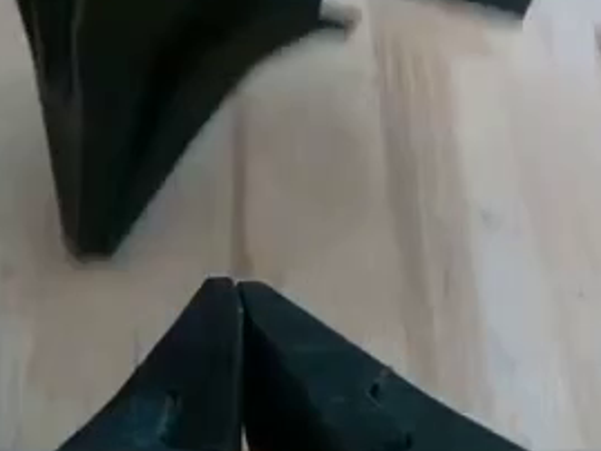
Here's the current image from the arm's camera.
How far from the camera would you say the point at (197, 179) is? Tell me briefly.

The camera is separated from the point at (197, 179) by 7.9 inches.

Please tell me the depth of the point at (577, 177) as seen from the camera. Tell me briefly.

From the viewpoint of this photo, the point at (577, 177) is 10.2 inches away.

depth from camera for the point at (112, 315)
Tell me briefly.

From where the picture was taken, the point at (112, 315) is about 6.8 inches away.

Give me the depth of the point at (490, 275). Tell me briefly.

The camera sees the point at (490, 275) at a depth of 8.8 inches.

